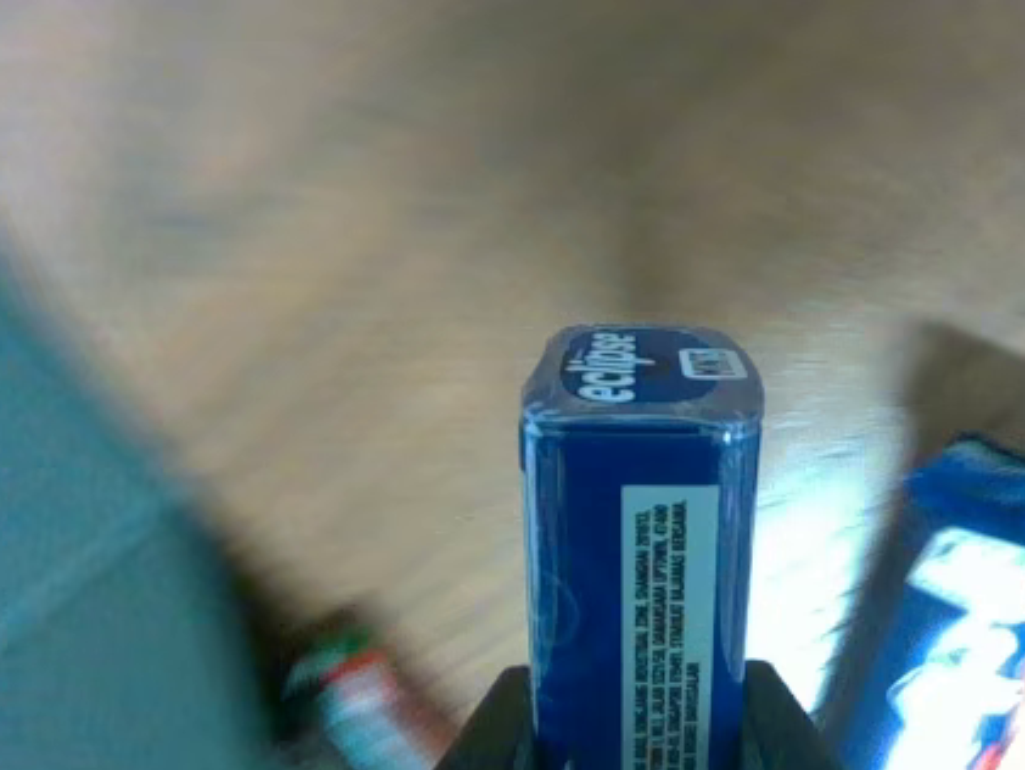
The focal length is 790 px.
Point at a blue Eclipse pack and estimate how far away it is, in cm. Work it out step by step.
Position in the image: (643, 391)
Edge pixels: (529, 600), (746, 600)
Apparent size = 746 − 529 = 217 px
Physical size ≈ 1.9 cm
Distance = focal length × physical size / apparent size = 790 × 1.9 / 217 = 6.9 cm
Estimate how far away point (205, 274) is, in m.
0.156
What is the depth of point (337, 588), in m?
0.173
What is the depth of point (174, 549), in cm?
17.3
